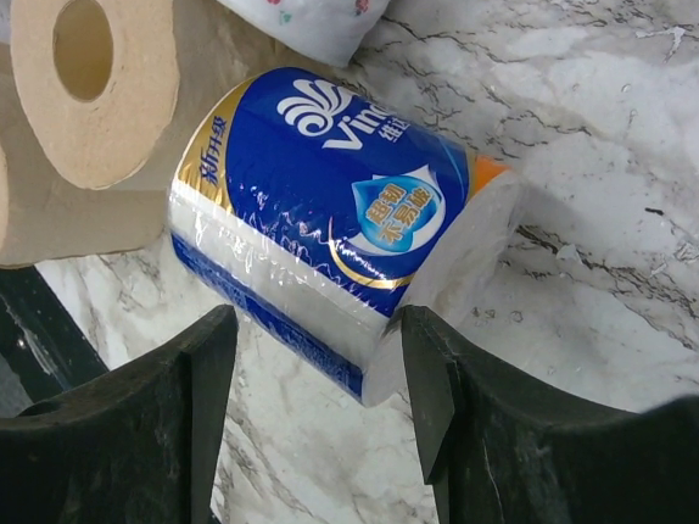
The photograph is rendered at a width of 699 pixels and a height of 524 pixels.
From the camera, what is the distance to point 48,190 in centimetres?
24.9

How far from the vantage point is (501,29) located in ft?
0.68

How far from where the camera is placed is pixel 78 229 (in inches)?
10.88

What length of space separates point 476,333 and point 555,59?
5.01 inches

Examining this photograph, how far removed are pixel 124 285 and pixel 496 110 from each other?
0.30m

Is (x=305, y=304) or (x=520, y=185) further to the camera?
(x=520, y=185)

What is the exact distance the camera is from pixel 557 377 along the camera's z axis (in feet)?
0.72

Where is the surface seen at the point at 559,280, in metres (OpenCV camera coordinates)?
(0.093, 0.008, 0.213)

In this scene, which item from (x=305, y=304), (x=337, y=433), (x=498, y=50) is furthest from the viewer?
(x=337, y=433)

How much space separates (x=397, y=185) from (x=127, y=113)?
11.0 centimetres

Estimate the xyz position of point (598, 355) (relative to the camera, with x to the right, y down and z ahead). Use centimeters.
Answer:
(10.8, 4.0, 21.0)

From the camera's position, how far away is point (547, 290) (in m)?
0.22

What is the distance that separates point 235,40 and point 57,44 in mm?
83

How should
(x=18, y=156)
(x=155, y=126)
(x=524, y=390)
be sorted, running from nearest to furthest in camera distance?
(x=524, y=390) < (x=155, y=126) < (x=18, y=156)

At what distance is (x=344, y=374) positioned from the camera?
0.15 m

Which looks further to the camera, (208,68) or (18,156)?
(18,156)

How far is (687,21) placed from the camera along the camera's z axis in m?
0.18

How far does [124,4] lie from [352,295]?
137mm

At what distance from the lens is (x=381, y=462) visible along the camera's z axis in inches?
10.82

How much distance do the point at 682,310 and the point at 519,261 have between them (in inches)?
2.56

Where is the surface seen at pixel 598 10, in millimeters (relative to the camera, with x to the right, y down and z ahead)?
(99, -100, 189)

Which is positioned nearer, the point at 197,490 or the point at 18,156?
the point at 197,490

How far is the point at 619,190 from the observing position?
19.6cm
